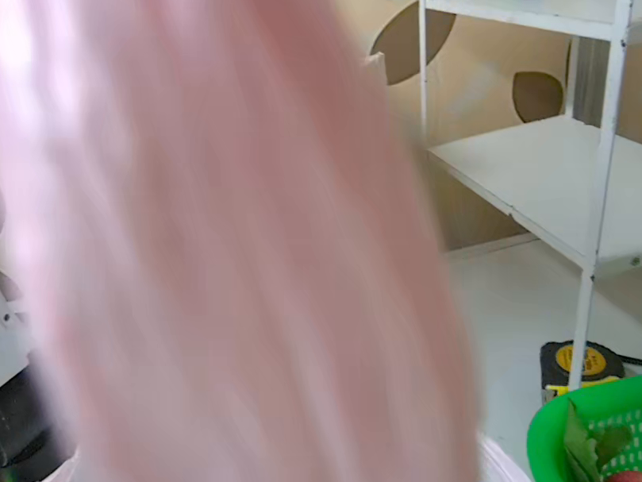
Query: From the camera, how far is point (546, 98)?
Result: Approx. 81.8 centimeters.
Query: Camera distance of point (543, 143)?
Result: Approx. 67.8 centimeters.
Query: How far away does point (633, 171) sit from the point where this was shot?
Result: Approx. 58.6 centimeters.
Query: How far is point (546, 98) located from point (567, 479)?
Result: Approx. 56.2 centimeters.
